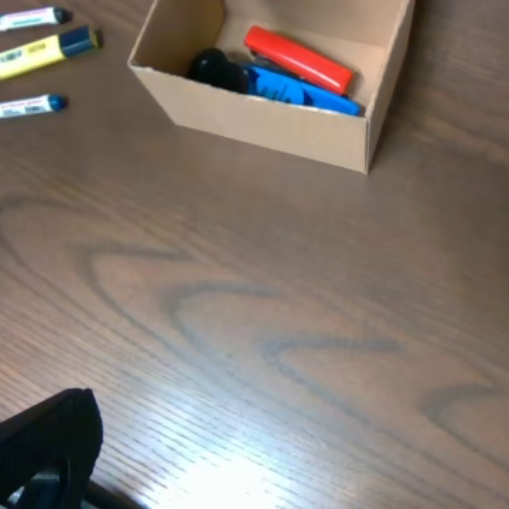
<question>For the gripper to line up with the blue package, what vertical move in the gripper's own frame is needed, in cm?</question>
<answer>Up 3.7cm.</answer>
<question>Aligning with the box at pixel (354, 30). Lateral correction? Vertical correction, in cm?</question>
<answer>Right 3.7cm, then up 8.3cm.</answer>
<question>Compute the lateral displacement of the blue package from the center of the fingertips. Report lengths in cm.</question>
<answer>Left 3.6cm.</answer>
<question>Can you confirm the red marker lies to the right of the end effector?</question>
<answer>Nope.</answer>
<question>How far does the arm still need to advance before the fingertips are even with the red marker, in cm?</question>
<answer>36.9cm.</answer>
